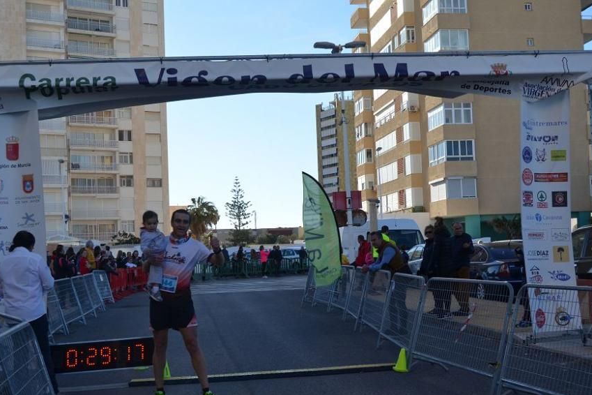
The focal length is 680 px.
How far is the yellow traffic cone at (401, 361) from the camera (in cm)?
853.9
